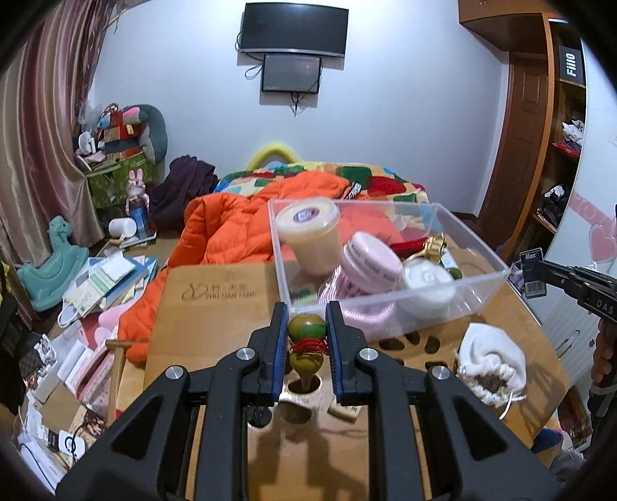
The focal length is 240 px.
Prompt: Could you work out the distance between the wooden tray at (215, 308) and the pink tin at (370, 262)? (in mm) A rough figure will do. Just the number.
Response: 160

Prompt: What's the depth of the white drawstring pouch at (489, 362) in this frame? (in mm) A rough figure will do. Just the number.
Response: 149

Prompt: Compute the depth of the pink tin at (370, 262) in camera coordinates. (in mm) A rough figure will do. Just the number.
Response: 197

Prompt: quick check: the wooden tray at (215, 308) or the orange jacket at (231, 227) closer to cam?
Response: wooden tray

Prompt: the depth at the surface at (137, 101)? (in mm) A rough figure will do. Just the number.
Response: 1194

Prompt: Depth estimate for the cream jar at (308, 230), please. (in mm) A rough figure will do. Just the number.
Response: 221

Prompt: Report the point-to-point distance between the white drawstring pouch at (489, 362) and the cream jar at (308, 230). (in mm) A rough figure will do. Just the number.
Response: 216

